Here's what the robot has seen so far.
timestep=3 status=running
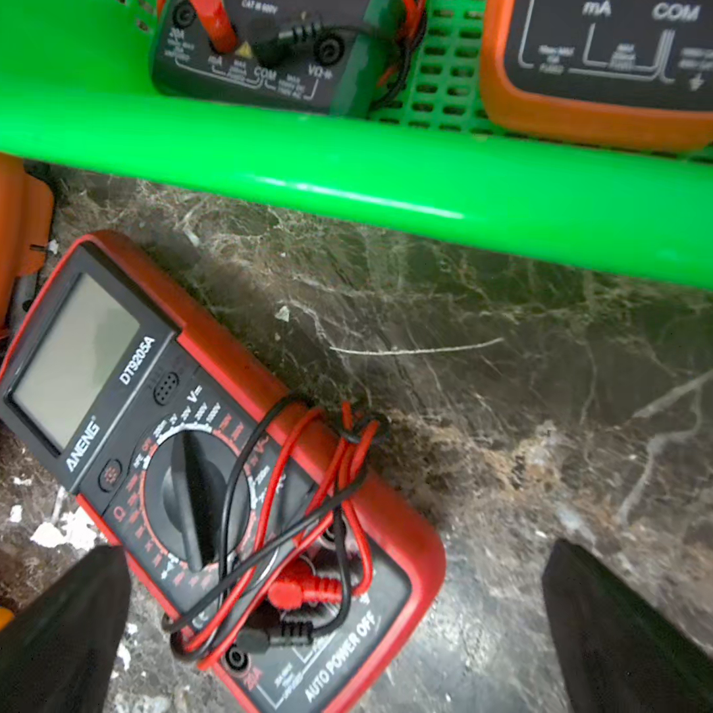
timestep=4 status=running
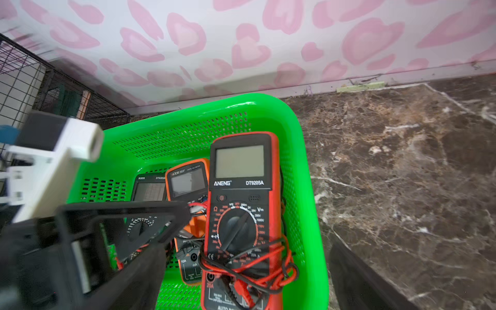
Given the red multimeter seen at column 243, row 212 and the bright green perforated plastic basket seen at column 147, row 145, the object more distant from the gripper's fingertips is the bright green perforated plastic basket.
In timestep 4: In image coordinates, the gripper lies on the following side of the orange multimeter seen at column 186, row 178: right.
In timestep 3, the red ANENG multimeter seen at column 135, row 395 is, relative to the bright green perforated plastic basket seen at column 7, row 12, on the right.
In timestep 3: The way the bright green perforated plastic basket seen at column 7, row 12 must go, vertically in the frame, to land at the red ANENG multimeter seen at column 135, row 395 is down.
